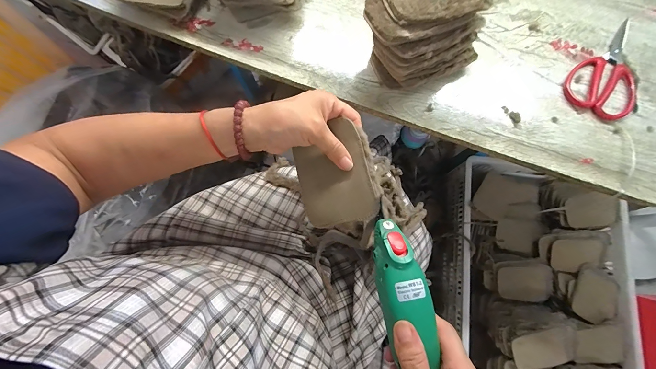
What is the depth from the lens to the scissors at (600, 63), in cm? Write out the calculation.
Edge pixels: (624, 20), (623, 118)
Physical span across the view: about 15.0 cm
Span in the image = sqrt((624 - 623)^2 + (118 - 20)^2) = 98 px
Focal length: about 280 px
Depth = focal length * physical span / span in the image = 280 * 15.0 / 98 = 42.9 cm
